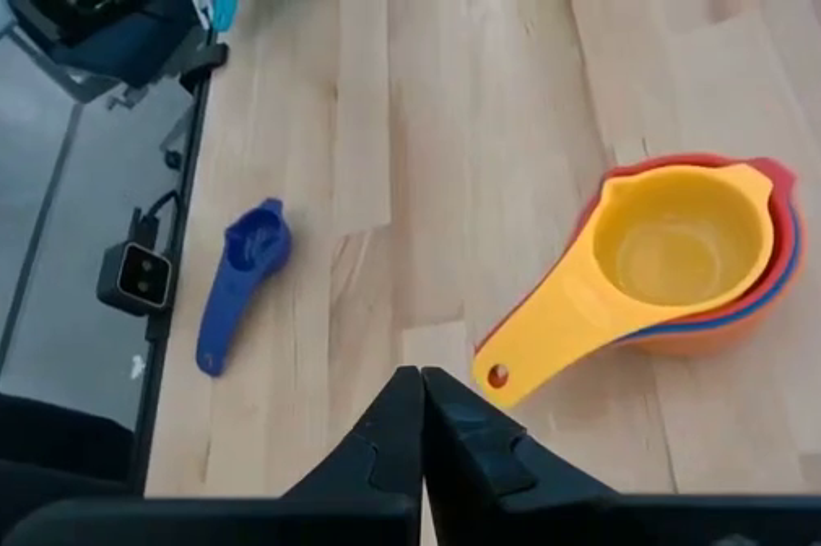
required lateral move for the yellow cup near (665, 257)	Right.
the yellow cup ahead of fingertips along the gripper's axis	12.7 centimetres.
